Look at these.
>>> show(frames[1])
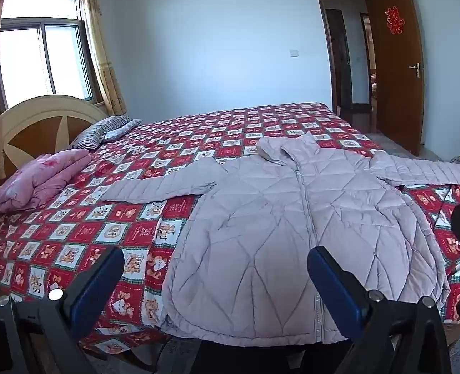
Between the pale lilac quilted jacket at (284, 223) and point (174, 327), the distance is 29 cm.
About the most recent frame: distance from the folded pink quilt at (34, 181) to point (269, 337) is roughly 108 cm
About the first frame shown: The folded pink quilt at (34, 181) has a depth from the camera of 72 cm.
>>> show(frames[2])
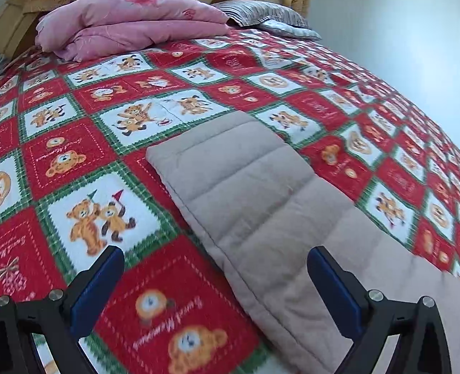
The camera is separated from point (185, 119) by 25 cm.
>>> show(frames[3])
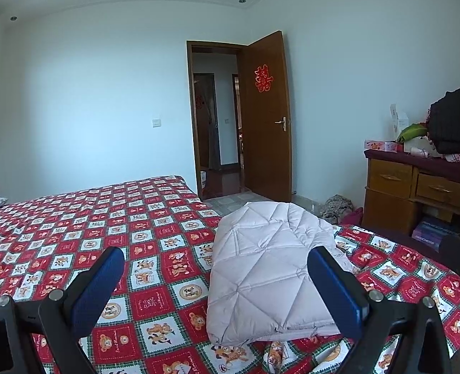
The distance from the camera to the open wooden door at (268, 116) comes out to 248 cm.
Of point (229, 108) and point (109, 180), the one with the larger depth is point (229, 108).
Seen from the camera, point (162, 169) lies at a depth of 247 cm.
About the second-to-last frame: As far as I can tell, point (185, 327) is 12 cm from the camera.
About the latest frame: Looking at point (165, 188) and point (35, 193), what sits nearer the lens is point (165, 188).
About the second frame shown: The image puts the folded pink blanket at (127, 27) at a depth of 37 cm.
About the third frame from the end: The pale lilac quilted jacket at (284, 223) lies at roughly 44 cm from the camera.
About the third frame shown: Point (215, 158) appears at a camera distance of 440 cm.
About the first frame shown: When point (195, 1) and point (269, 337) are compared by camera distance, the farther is point (195, 1).
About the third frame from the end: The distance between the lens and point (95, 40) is 156 cm.
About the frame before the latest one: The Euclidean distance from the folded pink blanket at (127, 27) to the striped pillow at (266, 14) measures 80 cm.
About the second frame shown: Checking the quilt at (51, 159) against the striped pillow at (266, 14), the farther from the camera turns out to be the striped pillow.
